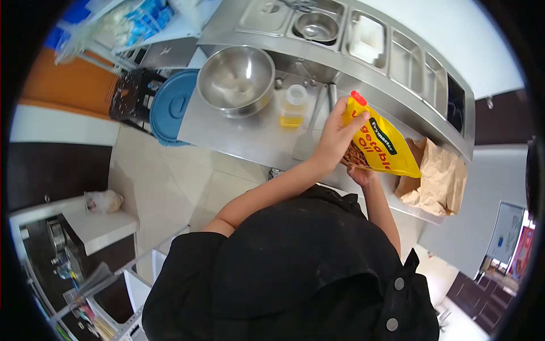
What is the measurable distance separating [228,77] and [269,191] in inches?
14.27

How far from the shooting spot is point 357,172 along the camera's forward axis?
41.7 cm

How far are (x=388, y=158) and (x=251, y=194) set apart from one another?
0.240 meters

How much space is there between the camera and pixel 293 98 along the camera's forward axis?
1.032 feet

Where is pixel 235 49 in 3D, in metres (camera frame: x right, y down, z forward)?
(-0.097, -0.329, 0.338)

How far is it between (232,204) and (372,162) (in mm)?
269

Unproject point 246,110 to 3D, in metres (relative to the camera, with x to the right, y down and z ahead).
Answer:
(-0.075, -0.190, 0.441)

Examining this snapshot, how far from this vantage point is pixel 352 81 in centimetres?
45.4

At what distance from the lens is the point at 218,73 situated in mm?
394

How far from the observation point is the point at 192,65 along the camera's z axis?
70.3 cm

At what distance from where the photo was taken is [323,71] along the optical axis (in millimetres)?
473

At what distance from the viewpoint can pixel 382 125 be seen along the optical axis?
0.210 meters

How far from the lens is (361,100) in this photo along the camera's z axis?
202 millimetres

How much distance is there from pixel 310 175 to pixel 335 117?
100 millimetres

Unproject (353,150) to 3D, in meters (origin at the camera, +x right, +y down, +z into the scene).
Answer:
(0.154, -0.058, 0.312)

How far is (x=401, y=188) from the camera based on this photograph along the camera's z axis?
1.645 ft
